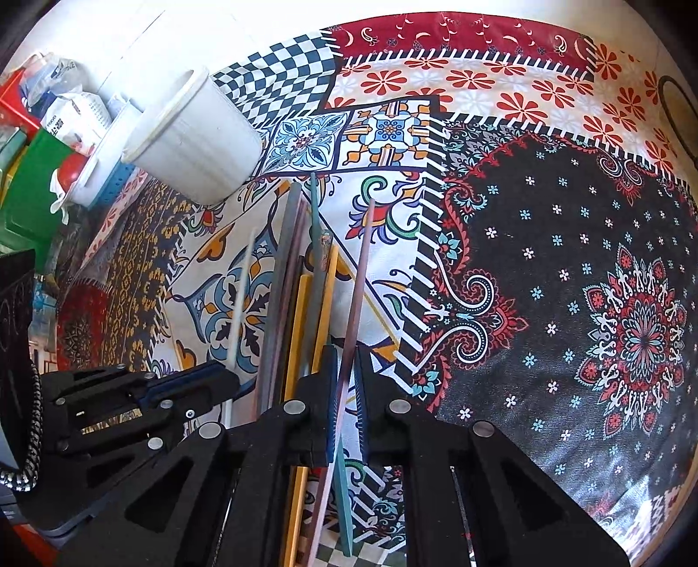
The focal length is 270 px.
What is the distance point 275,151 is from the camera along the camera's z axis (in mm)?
193

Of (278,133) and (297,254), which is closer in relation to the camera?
(297,254)

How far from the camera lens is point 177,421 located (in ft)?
0.319

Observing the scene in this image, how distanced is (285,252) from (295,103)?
0.509 feet

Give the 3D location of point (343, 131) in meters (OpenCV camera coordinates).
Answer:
(0.002, -0.112, 0.171)

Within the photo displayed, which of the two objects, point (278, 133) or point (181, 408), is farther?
point (278, 133)

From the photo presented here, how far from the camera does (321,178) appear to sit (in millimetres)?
166

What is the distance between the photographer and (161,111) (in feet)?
0.363

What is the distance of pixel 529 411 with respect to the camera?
91 millimetres

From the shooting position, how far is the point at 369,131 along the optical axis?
0.163m

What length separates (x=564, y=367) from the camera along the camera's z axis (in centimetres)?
8.9

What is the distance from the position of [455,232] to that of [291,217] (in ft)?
0.321

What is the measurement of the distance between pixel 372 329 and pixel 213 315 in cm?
11.1

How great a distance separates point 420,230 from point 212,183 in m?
0.154

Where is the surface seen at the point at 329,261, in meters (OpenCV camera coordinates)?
(-0.006, -0.014, 0.145)

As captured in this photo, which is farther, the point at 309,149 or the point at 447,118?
the point at 309,149

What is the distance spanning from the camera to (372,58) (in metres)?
0.188

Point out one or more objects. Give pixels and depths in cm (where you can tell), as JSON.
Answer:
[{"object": "white cup", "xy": [196, 134], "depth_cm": 13.8}, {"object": "mauve chopstick", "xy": [360, 271], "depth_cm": 13.4}, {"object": "white basin", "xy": [104, 161]}]
